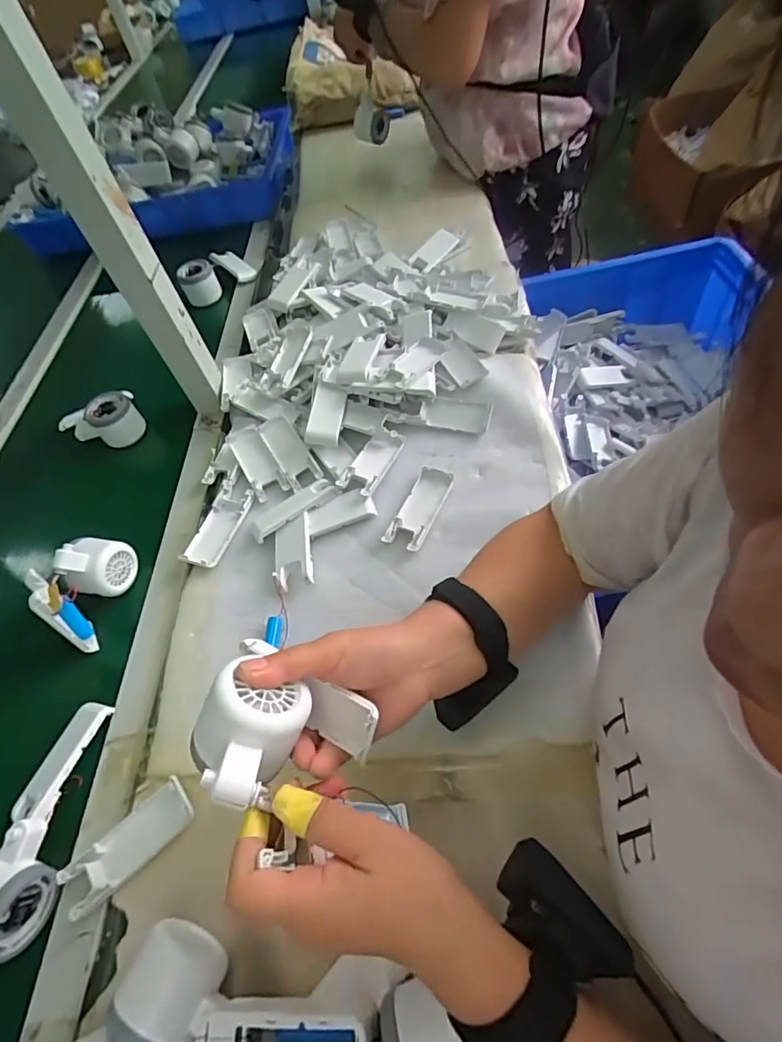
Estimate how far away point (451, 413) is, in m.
0.617
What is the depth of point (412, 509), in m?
0.552
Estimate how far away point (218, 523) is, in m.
0.573
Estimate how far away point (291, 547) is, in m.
0.537
